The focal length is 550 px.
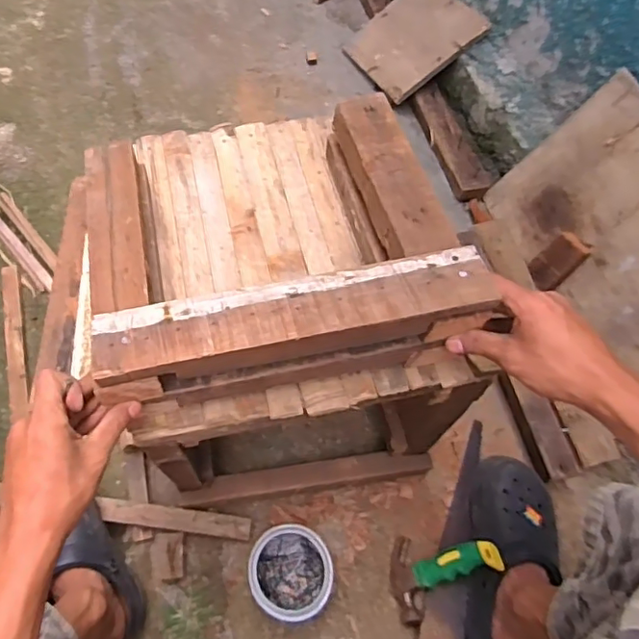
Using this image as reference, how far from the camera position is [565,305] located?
0.465m

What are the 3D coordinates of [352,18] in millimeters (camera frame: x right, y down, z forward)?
(84, -810, 1426)

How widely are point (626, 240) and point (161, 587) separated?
3.008ft

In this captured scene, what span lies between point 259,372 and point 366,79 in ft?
3.392

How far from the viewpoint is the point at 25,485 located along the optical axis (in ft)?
1.285

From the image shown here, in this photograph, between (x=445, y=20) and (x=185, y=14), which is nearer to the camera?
(x=445, y=20)

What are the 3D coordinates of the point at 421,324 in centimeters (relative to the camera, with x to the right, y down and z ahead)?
(8.1, 0.2, 47.6)

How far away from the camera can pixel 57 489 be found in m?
0.397

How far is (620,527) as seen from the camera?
0.659 metres

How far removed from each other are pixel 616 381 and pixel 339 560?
56.9cm

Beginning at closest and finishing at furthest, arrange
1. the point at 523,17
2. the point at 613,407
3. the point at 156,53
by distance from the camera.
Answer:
the point at 613,407 < the point at 523,17 < the point at 156,53

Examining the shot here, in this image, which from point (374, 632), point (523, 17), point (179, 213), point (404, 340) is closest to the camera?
point (404, 340)

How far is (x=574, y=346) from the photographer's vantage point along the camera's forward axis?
457mm

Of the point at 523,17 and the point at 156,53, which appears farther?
the point at 156,53

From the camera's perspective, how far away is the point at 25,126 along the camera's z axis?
3.870 feet

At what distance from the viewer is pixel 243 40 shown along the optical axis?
1336 millimetres

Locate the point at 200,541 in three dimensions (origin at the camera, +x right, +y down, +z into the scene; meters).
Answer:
(-0.188, 0.334, 0.862)

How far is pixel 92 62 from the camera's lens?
128.6 cm

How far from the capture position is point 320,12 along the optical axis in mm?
1435

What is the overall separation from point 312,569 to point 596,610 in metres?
0.376

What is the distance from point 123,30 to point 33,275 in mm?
774

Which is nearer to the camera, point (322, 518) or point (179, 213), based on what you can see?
point (179, 213)

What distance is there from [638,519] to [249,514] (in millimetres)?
519
